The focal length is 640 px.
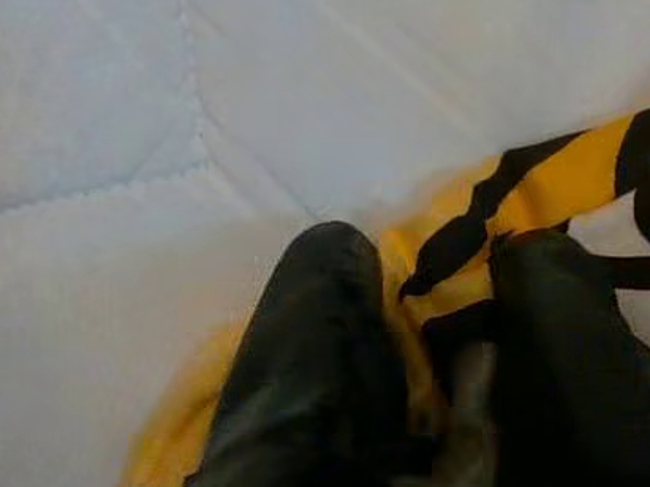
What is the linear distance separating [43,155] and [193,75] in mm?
28

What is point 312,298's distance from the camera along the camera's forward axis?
0.249ft

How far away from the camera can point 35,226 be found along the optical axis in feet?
0.365

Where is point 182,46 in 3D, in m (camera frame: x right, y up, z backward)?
(-0.024, 0.034, -0.109)

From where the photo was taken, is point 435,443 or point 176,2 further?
point 176,2

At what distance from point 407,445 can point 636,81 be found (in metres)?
0.070

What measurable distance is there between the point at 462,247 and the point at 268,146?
37 millimetres

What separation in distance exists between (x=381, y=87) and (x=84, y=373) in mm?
65

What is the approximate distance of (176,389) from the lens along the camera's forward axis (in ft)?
0.312

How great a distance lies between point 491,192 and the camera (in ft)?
0.329

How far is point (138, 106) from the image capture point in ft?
0.360

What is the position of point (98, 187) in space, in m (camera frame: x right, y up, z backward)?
(-0.038, 0.010, -0.111)

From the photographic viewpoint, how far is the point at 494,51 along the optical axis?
10.5cm

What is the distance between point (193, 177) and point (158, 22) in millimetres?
27

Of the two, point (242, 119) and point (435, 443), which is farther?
point (242, 119)

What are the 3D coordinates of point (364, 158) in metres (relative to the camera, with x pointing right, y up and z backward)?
(0.007, 0.014, -0.107)

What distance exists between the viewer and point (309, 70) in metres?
0.107

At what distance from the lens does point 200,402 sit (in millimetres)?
91

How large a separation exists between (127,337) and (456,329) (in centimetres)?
5.0

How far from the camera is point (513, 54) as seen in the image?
10.5 cm
